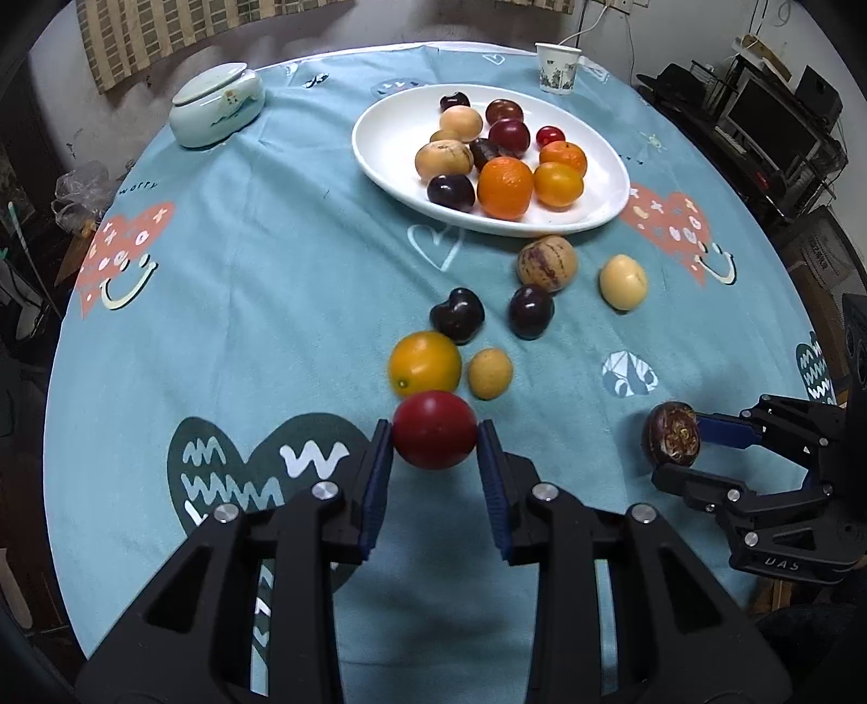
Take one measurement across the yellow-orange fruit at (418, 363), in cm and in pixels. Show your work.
Actual span: about 3.7 cm
Opposite edges: (386, 368), (461, 358)
Apparent span = sqrt((461 - 386)^2 + (368 - 358)^2) = 76 px
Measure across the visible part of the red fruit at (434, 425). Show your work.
Actual span: about 3.1 cm
Opposite edges: (434, 389), (434, 470)
Apparent span = 470 - 389 = 81 px
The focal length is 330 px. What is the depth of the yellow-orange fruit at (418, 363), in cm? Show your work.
Distance = focal length * actual span / apparent span = 330 * 3.7 / 76 = 16.1 cm
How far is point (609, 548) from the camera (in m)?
0.064
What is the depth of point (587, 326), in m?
0.210
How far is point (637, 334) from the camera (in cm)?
21.1
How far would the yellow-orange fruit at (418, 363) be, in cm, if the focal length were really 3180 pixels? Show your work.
Distance = focal length * actual span / apparent span = 3180 * 3.7 / 76 = 154.8 cm
